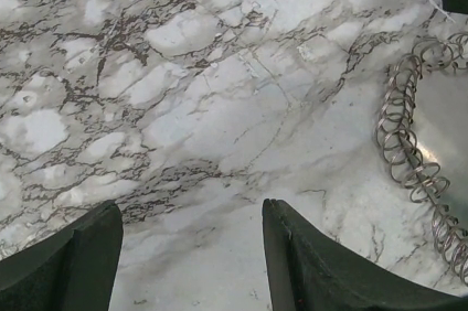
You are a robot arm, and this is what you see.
Operator: how far ahead of the gripper tips is the marble along its axis
(Unit: centimeters) Leave out the unit.
Robot: 11.3
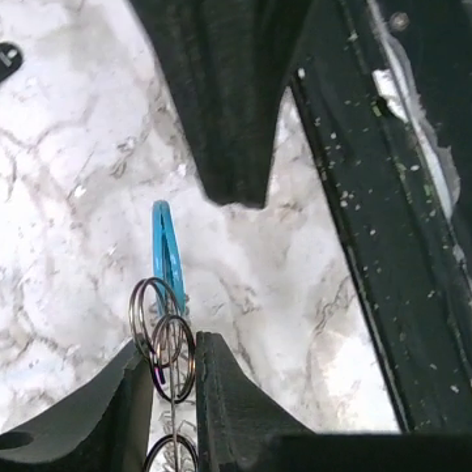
Operator: how far ahead of the gripper tips is the marble @ (17, 196) along its axis
(Unit: centimeters) Leave out the unit.
Robot: 17.3
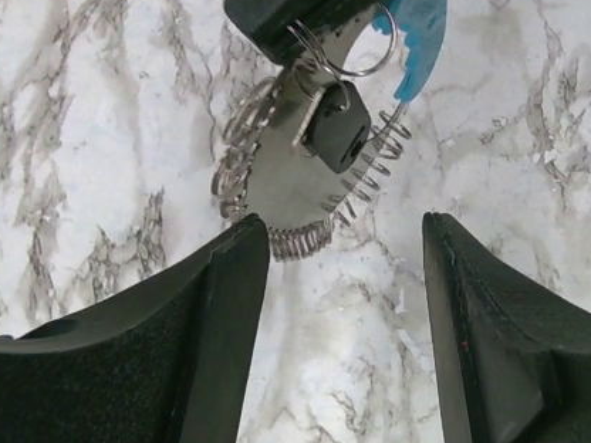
Operator: how far ahead of the gripper tips is the blue packet @ (418, 7) along its axis
(Unit: centimeters) Leave out the unit.
Robot: 6.8
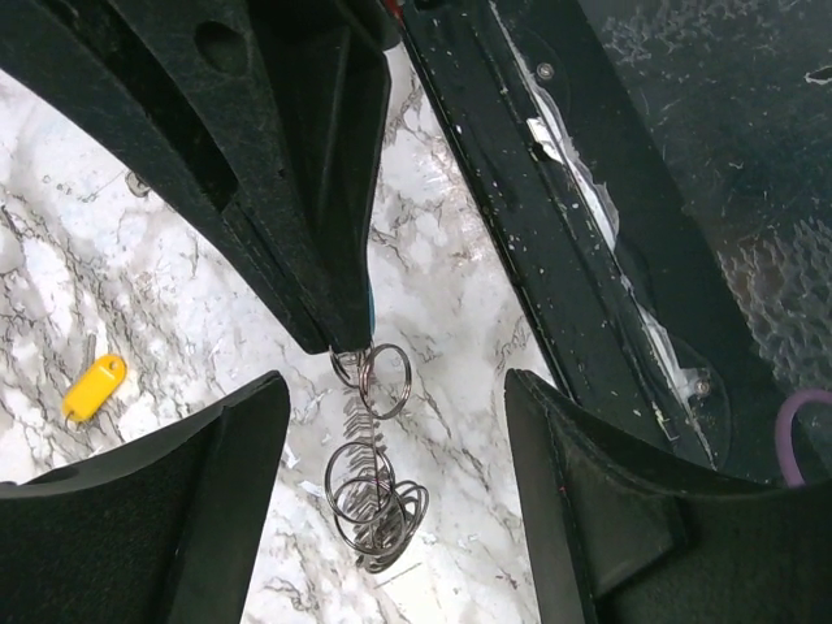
Operator: how far ahead of the gripper tips is the small yellow key along its axis
(Unit: centimeters) Leave out the unit.
Robot: 10.4
